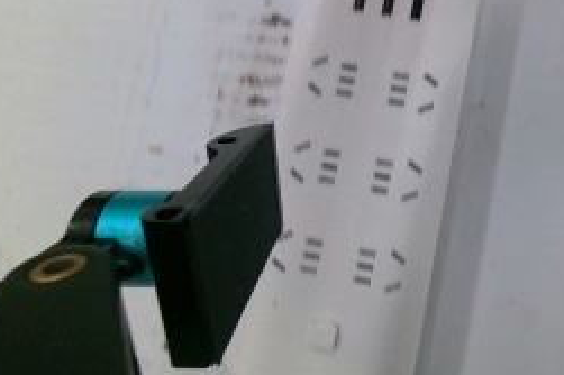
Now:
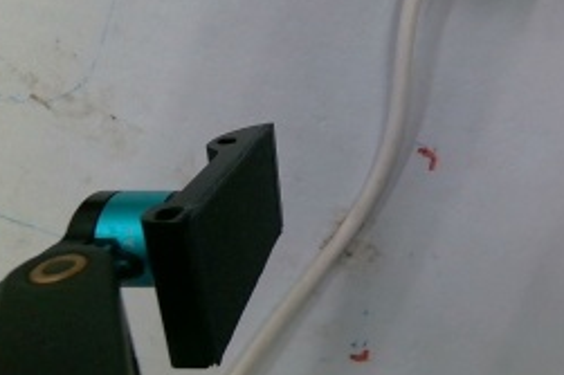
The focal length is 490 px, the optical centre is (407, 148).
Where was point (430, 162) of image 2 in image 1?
out of view
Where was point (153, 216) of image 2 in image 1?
on the gripper
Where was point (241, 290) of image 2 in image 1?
on the gripper
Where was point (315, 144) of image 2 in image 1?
out of view
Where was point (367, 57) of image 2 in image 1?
out of view
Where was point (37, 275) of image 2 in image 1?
on the gripper
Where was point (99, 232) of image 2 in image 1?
on the gripper
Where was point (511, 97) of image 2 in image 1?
out of view
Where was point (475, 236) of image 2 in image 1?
out of view
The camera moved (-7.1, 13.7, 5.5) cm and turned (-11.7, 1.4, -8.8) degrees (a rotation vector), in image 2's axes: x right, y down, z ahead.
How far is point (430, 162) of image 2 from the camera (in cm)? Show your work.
In image 1: out of view, so can't triangulate
Depth by eye ≈ 21.4 cm
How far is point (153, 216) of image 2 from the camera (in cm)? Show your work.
In image 1: it moves with the camera, so can't triangulate
Depth by eye ≈ 7.1 cm
